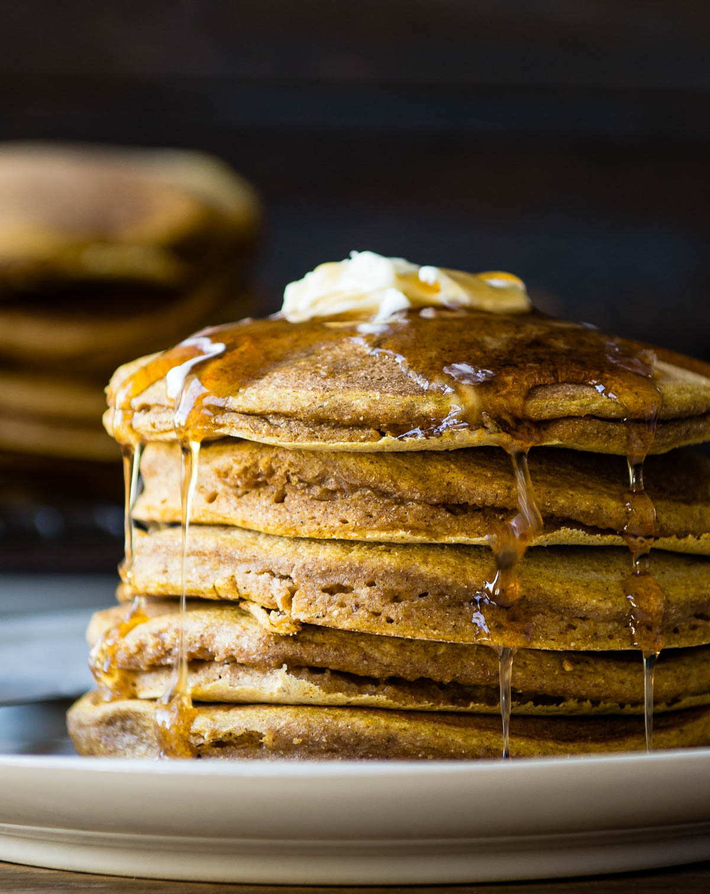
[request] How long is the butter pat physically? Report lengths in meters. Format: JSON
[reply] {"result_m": 0.040}
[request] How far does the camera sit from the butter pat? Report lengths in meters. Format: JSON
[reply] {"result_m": 0.279}
